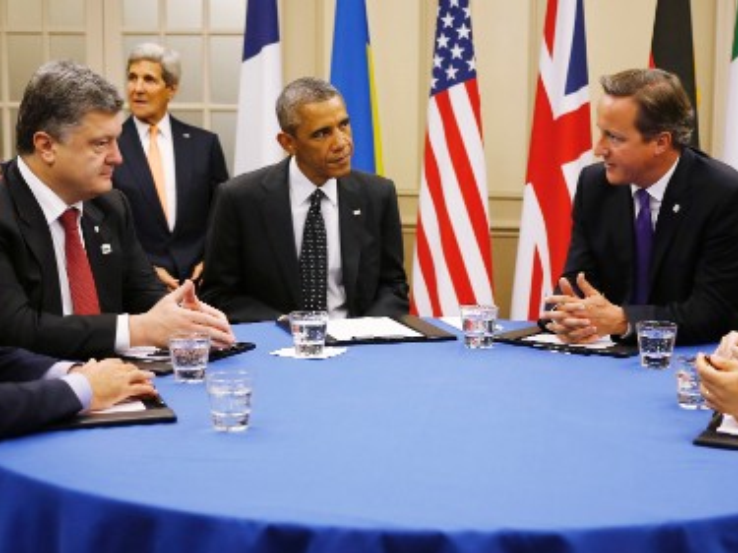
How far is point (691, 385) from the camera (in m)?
2.430
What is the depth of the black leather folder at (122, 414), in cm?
224.0
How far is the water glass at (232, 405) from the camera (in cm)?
216.6
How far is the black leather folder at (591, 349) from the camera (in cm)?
315.4
